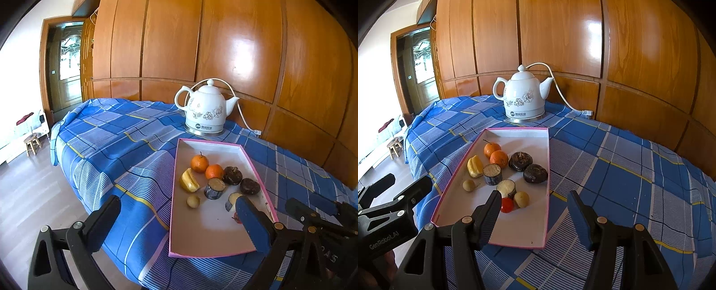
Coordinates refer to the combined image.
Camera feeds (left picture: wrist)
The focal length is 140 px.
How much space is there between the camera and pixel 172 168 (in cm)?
30.6

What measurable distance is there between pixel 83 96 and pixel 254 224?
294.4cm

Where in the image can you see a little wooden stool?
(32, 143)

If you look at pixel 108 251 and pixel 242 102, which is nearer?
pixel 108 251

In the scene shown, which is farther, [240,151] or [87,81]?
[87,81]

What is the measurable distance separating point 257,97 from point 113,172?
58.5cm

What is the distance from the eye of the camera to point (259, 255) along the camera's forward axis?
148 mm

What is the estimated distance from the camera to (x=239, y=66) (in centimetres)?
44.6

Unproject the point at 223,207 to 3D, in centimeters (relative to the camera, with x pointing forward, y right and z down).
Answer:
(23.2, 8.4, 9.6)

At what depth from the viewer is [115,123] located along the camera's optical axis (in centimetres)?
51.6

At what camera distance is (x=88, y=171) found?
273 mm

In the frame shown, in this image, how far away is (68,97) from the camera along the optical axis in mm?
2722

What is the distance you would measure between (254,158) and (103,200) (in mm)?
416

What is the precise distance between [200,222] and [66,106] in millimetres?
4145

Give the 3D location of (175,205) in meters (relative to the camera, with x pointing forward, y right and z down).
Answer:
(0.230, -0.004, 0.087)

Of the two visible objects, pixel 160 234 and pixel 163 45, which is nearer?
pixel 160 234

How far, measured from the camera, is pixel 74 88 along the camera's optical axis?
9.048 feet

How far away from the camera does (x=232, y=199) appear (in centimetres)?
21.8
